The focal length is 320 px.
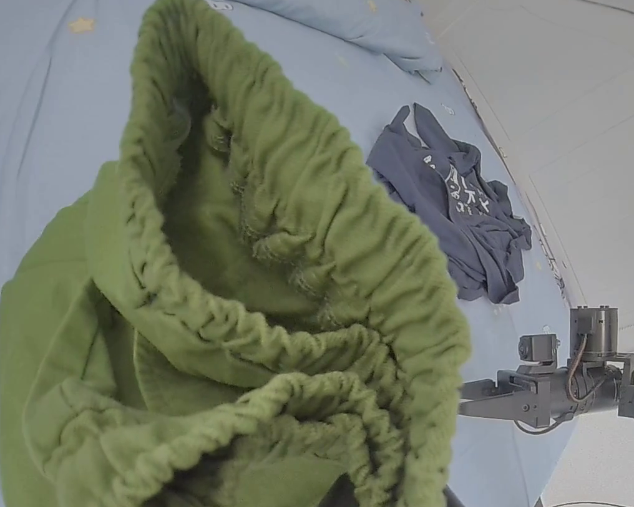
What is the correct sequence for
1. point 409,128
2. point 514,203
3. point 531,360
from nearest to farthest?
point 531,360, point 409,128, point 514,203

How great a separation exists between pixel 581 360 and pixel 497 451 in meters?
0.203

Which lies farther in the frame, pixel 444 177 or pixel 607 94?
pixel 607 94

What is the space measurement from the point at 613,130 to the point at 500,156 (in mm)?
347

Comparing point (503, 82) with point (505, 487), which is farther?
point (503, 82)

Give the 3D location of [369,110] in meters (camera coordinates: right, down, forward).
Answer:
(0.083, -0.253, 0.552)

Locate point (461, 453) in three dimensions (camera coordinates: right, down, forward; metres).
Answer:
(0.168, 0.241, 0.316)

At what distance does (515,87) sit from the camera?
86.7 cm

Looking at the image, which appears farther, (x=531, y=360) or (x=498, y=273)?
(x=498, y=273)

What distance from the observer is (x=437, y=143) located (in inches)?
24.44

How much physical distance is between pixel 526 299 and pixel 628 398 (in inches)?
16.17

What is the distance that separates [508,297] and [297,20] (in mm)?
640

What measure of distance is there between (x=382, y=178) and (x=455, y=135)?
17.17 inches

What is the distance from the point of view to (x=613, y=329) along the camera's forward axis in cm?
23.5

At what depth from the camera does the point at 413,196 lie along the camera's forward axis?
1.428ft

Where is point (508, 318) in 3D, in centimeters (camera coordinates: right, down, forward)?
(34.2, 11.1, 50.8)

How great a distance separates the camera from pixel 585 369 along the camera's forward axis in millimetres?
237

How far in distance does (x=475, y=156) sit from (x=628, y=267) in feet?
1.780

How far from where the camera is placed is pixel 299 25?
57.7cm

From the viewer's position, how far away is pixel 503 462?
0.343 meters

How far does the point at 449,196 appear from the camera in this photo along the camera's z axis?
46.7 cm

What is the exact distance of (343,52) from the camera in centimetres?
61.4

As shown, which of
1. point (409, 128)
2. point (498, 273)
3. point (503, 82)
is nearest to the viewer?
point (498, 273)
